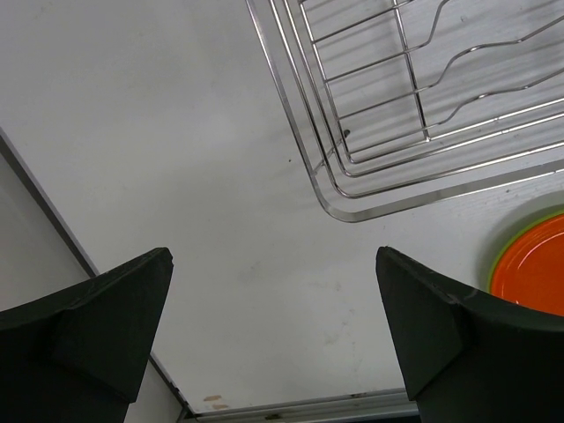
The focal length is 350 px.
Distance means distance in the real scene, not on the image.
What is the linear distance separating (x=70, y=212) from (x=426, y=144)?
396 mm

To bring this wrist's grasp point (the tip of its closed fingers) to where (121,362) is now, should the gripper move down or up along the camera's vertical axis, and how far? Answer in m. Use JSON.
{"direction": "down", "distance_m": 0.028}

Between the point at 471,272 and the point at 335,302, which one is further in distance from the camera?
the point at 335,302

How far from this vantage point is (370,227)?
0.341 meters

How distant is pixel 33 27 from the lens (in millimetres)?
324

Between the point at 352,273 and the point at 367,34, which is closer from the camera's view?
the point at 367,34

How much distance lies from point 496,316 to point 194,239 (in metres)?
0.348

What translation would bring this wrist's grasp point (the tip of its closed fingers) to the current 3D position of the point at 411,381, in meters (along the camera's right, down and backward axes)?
(0.046, 0.035, 0.042)

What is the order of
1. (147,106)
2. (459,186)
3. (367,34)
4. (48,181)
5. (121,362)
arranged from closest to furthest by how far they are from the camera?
(121,362), (367,34), (459,186), (147,106), (48,181)

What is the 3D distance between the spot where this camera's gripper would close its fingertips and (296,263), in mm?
228

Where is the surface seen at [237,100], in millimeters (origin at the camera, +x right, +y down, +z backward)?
(-43, -106, -314)

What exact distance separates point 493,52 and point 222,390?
49.9cm

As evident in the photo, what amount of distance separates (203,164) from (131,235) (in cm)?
13.4

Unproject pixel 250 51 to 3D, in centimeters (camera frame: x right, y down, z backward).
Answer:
(-2.9, -14.2, -29.5)

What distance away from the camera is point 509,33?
25.5cm

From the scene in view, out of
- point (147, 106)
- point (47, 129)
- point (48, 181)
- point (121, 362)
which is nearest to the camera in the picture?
point (121, 362)

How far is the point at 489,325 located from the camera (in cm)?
6.6

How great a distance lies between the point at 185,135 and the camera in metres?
0.338

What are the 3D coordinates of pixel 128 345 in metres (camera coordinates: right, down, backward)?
(-0.049, 0.041, -0.108)

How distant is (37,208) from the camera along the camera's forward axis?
483 millimetres

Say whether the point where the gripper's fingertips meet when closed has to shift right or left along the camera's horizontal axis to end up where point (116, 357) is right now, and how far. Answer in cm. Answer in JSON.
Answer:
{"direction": "left", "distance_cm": 4.4}

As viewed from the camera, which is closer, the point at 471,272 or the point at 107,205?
the point at 471,272

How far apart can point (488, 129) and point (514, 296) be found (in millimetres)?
163

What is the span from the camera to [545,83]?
0.865 feet

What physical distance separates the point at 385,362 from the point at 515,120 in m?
0.291

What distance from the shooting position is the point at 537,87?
0.266m

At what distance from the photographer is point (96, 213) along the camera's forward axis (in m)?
0.399
